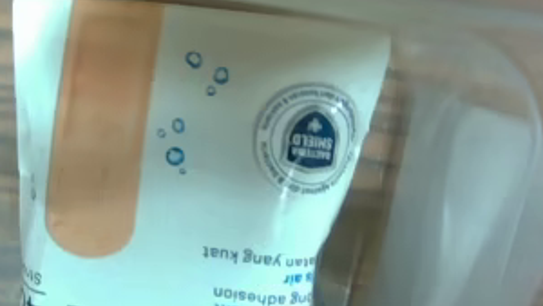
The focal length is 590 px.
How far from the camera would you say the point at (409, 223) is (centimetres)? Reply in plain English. The point at (409, 223) is at a depth of 17 centimetres.
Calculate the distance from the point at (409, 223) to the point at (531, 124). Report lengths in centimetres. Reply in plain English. The distance of the point at (409, 223) from the point at (531, 124) is about 4 centimetres.
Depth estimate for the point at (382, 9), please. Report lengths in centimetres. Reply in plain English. The estimated depth of the point at (382, 9) from the camera is 16 centimetres.
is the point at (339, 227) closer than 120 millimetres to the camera Nope.
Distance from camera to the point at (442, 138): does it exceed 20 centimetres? Nope.
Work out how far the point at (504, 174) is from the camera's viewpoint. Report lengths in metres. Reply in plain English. The estimated depth of the point at (504, 174) from the camera is 0.17 metres.
